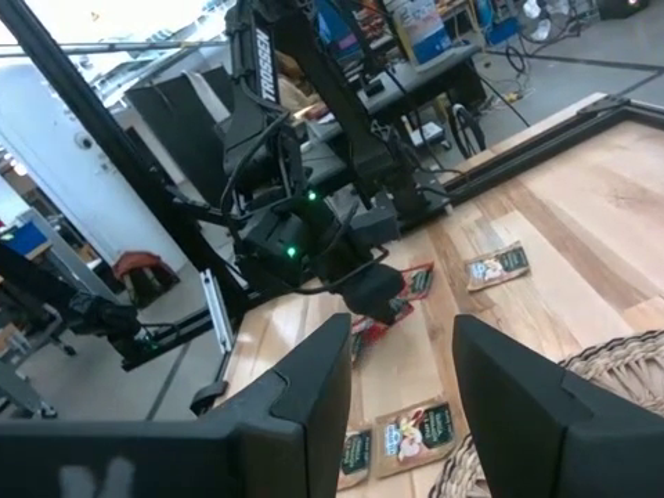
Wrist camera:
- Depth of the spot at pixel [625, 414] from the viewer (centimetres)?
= 5.7
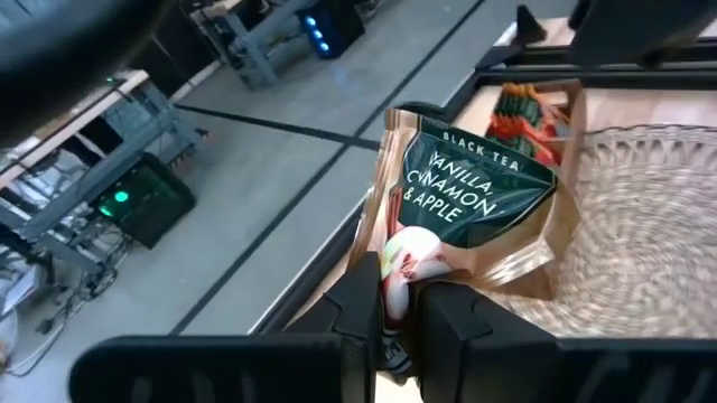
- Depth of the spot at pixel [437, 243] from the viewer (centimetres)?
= 8.8
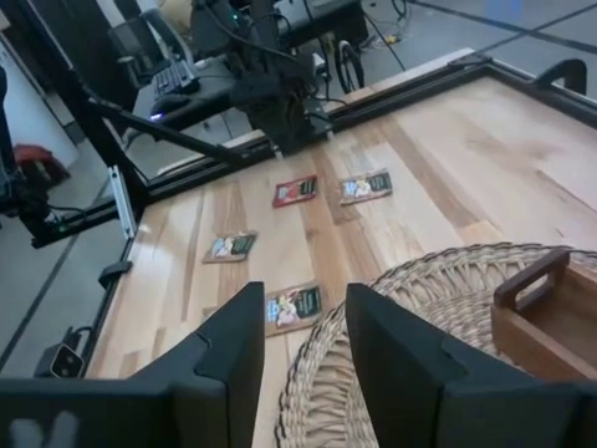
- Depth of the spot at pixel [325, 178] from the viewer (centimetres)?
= 67.7
